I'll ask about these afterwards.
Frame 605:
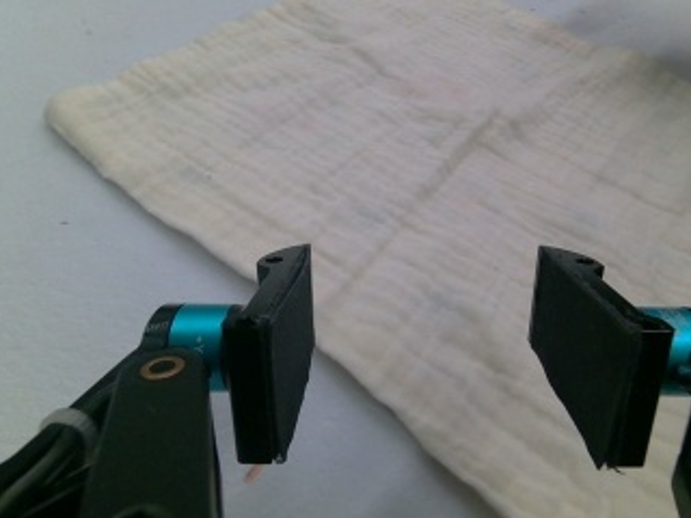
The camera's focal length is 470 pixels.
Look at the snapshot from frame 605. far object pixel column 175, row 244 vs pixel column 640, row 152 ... Pixel column 640, row 152.
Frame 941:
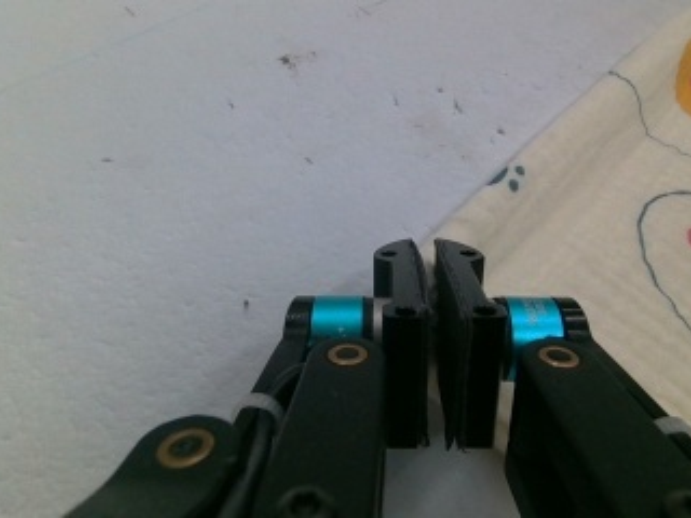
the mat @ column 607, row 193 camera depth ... 14.1 cm.
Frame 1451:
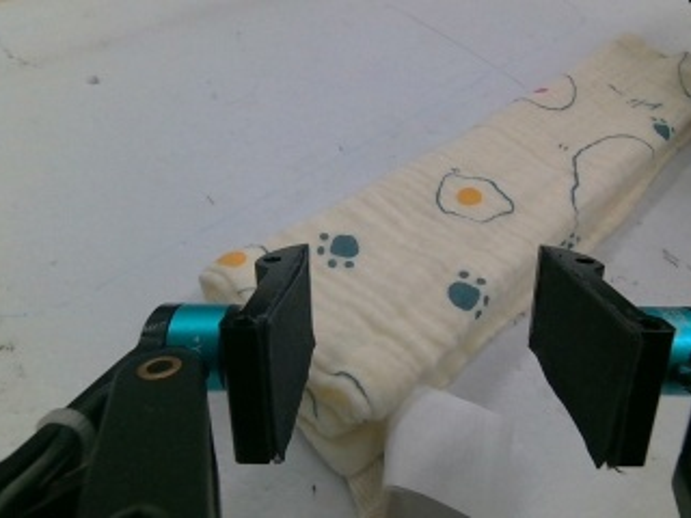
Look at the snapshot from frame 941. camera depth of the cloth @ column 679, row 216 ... 13.8 cm.
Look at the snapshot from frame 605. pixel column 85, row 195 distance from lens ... 18.7 cm.
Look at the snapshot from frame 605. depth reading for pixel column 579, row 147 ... 23.6 cm.
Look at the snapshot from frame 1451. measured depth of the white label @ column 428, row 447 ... 12.1 cm.
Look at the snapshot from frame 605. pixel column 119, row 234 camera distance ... 17.7 cm.
